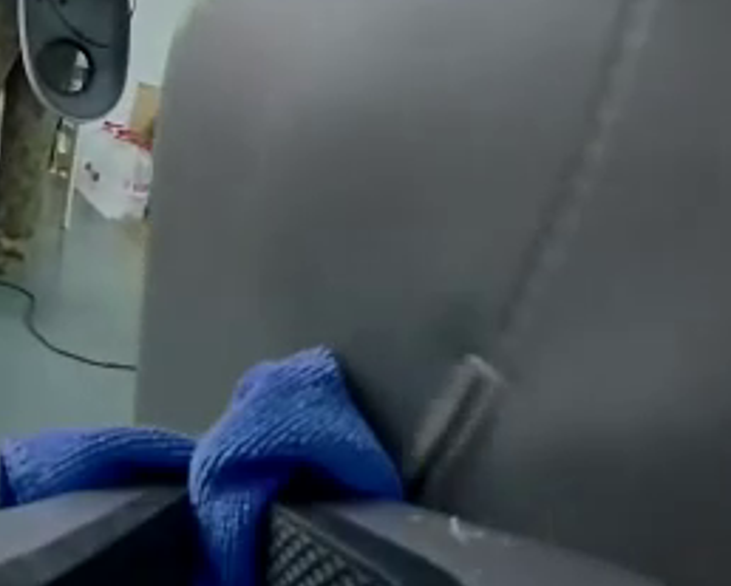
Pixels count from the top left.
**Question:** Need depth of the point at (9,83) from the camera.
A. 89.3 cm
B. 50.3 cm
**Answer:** A.

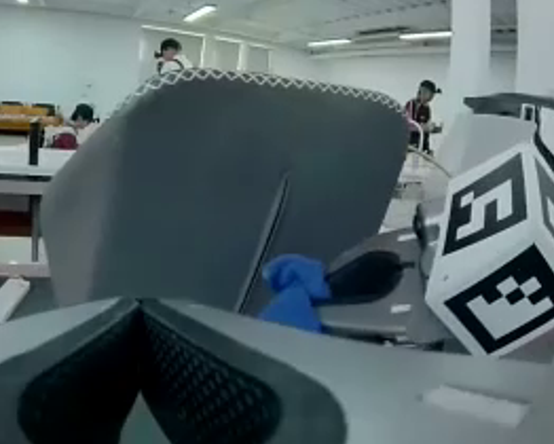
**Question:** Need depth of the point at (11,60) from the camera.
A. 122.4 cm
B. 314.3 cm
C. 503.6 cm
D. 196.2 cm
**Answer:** B.

